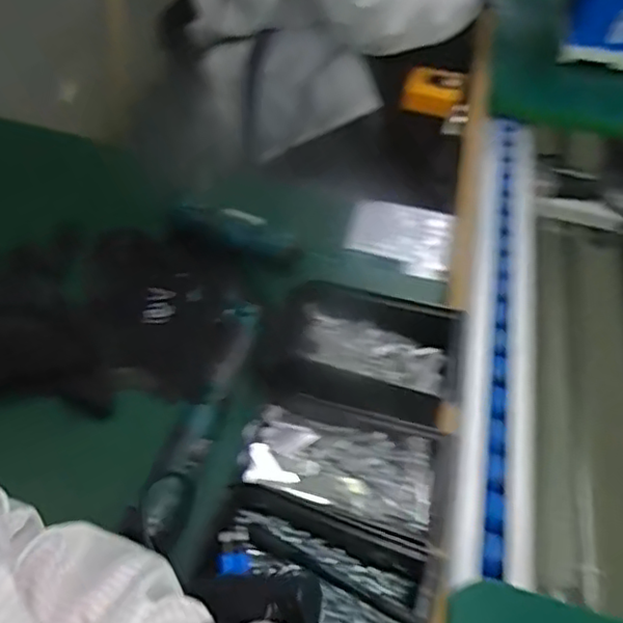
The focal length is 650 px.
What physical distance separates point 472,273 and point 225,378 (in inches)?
12.18

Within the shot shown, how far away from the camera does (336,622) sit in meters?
0.486

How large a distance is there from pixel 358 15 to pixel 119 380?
65.9 cm

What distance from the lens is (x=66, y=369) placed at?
611 mm

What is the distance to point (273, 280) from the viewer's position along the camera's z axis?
2.289ft

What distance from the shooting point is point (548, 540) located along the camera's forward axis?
3.387ft

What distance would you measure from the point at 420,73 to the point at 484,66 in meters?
0.099

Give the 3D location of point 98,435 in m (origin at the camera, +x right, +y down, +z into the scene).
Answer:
(-0.199, 0.116, 0.595)

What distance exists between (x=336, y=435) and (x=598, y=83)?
2.666 feet

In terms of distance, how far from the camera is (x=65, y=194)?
1013 millimetres

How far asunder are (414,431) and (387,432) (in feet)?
0.074

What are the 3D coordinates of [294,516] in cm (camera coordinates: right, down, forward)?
(-1.5, 16.0, 52.0)

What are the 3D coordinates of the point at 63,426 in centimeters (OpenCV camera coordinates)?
(-23.1, 10.7, 59.2)

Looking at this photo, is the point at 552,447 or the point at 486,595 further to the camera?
the point at 552,447

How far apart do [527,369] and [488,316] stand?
0.066 m

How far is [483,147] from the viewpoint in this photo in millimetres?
914

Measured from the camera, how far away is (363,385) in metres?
0.626

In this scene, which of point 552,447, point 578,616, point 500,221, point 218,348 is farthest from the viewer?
point 552,447

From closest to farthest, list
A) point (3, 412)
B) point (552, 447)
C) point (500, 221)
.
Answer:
point (3, 412) → point (500, 221) → point (552, 447)

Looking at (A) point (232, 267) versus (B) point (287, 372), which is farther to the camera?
(A) point (232, 267)

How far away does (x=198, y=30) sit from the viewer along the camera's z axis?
43.06 inches

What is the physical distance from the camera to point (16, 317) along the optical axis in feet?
1.914
